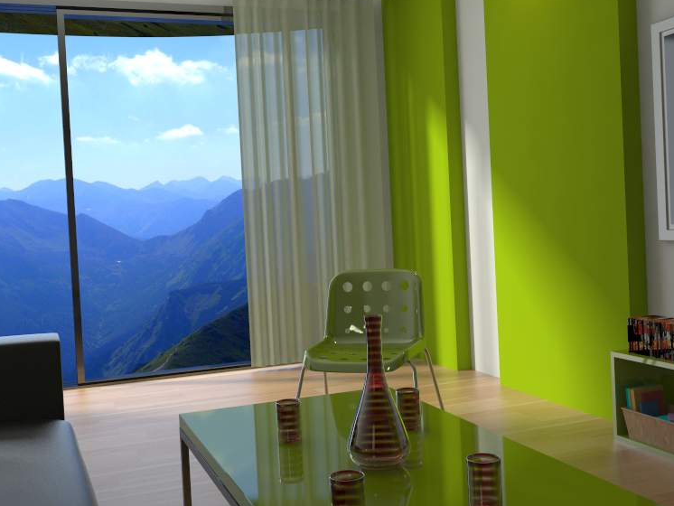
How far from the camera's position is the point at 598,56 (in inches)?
144

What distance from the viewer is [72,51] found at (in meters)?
10.9

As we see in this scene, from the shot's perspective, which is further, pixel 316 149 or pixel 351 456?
pixel 316 149

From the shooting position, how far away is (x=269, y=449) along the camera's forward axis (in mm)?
2332

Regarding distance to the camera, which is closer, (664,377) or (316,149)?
(664,377)

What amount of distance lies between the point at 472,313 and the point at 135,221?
285 inches

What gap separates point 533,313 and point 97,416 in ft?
7.91

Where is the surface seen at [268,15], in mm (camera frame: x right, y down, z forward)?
(-461, -1604, 5393)

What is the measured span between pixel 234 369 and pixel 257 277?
655mm

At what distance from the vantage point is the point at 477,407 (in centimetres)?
414

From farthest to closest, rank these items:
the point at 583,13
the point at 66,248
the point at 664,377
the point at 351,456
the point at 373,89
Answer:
the point at 66,248, the point at 373,89, the point at 583,13, the point at 664,377, the point at 351,456

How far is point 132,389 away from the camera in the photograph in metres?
5.01

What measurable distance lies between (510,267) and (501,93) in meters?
0.97

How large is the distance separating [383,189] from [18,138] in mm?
6757

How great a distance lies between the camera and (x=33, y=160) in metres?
10.8

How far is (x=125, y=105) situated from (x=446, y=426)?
31.7ft

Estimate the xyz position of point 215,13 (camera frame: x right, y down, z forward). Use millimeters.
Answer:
(-821, -1622, 5390)

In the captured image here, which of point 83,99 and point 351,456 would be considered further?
point 83,99

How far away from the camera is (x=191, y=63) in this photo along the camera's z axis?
446 inches

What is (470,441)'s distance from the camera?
2.31 m

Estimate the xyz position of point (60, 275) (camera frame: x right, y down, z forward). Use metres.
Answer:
(-3.77, 0.30, 10.96)

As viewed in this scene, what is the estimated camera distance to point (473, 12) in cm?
484

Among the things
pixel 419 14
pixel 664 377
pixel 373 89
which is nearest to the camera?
pixel 664 377
